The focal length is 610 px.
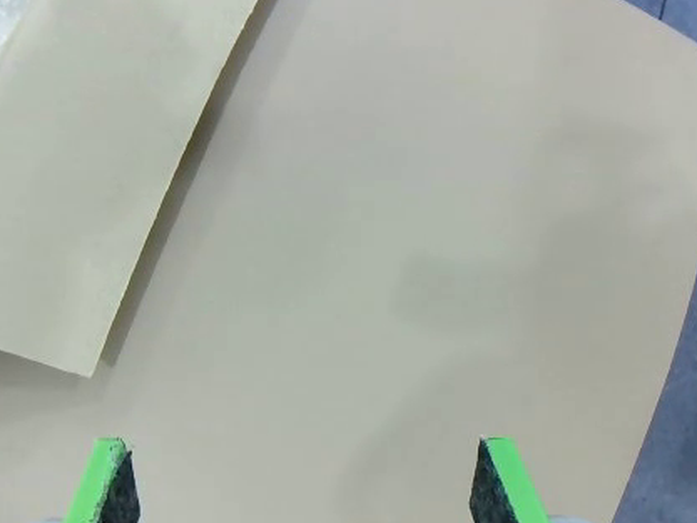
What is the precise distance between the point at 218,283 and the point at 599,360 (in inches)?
10.06

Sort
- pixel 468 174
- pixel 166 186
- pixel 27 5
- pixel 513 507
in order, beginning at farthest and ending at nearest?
pixel 468 174
pixel 166 186
pixel 27 5
pixel 513 507

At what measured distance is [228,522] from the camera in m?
0.357

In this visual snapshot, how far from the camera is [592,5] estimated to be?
16.25 inches

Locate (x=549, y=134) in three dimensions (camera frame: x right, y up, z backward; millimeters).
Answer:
(138, 89, -396)

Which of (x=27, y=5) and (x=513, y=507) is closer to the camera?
(x=513, y=507)

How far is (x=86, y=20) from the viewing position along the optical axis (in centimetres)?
30.9

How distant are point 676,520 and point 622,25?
1.308 meters

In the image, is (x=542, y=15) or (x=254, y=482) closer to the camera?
(x=254, y=482)

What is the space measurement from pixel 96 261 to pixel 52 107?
0.306ft

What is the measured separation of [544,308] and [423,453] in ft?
0.402

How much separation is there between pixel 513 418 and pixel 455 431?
4.0 centimetres

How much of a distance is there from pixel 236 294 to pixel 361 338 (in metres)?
0.083

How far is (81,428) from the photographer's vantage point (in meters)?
0.359

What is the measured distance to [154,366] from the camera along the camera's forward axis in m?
0.365

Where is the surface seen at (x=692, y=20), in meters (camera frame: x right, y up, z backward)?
(0.941, 0.675, -1.389)

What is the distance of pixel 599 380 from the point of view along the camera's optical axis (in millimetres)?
378

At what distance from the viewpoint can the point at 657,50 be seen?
1.351 ft

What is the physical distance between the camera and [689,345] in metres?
1.294

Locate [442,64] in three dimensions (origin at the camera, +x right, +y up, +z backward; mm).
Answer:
(64, 136, -398)

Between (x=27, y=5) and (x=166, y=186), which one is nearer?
(x=27, y=5)

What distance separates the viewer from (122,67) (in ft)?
1.074

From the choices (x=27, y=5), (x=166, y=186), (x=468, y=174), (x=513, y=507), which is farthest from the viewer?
(x=468, y=174)
